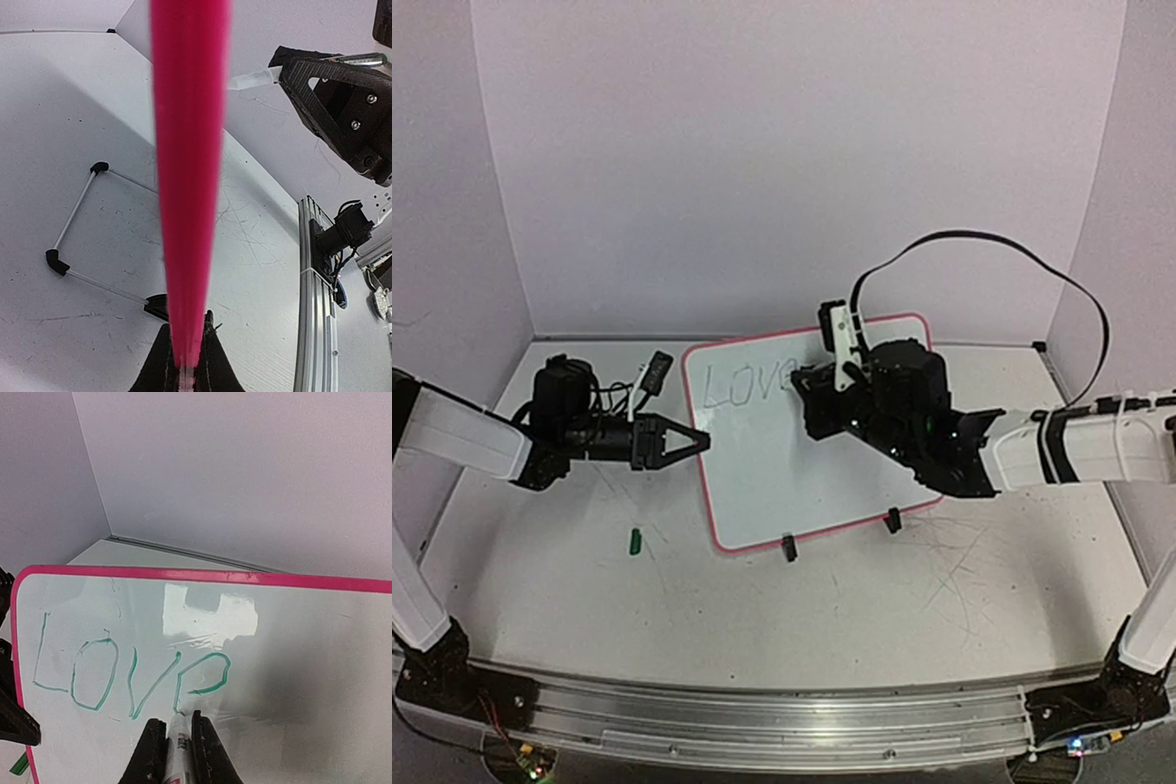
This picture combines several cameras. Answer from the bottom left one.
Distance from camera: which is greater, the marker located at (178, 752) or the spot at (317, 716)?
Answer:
The spot at (317, 716).
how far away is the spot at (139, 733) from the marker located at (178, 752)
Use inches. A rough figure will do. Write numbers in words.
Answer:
Three inches.
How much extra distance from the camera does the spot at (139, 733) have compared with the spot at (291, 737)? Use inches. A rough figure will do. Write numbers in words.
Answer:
One inch.
